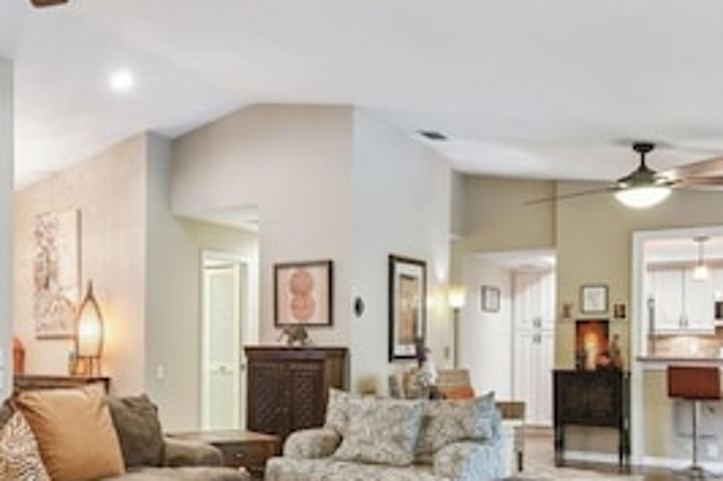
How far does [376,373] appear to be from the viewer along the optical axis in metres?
6.96

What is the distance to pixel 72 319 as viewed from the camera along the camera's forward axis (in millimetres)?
7350

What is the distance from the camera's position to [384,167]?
729 centimetres

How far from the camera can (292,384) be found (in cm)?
654

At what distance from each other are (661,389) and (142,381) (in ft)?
17.1

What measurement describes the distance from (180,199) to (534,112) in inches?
128

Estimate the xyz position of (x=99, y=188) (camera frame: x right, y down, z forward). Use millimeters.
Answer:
(-2612, -516, 7519)

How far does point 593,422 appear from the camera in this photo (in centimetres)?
868

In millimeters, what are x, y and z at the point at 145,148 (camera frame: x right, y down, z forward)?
(-2055, -865, 7267)

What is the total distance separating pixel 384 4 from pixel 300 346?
124 inches

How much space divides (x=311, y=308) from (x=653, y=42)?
10.8 ft

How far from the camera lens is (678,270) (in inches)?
433

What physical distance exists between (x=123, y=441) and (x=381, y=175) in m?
3.72

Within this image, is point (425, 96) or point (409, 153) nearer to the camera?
point (425, 96)

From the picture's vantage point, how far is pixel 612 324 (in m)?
8.83

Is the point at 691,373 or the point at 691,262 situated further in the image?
the point at 691,262

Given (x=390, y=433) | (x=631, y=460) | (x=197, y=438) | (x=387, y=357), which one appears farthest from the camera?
(x=631, y=460)

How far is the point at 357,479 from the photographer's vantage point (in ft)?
14.9

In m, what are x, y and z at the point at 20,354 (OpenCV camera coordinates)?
(-3.59, 1.19, 7.66)

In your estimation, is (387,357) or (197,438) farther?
(387,357)

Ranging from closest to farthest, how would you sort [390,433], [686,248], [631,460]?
1. [390,433]
2. [631,460]
3. [686,248]

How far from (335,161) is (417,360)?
7.04 ft

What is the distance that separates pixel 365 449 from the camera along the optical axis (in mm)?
4913
